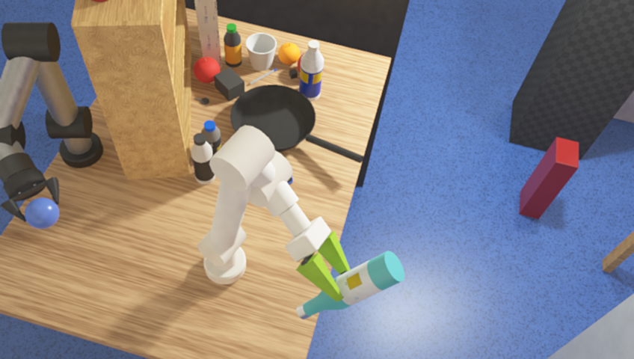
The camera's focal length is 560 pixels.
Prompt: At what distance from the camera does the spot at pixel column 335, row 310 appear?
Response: 2.29 m.

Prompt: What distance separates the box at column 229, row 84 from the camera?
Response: 1.62 m.

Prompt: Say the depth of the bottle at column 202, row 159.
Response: 1.39 m.

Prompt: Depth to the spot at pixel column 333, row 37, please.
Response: 1.98 m.

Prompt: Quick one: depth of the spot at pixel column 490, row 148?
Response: 2.85 m.

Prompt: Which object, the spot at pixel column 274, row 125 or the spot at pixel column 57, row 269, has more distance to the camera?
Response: The spot at pixel column 274, row 125.

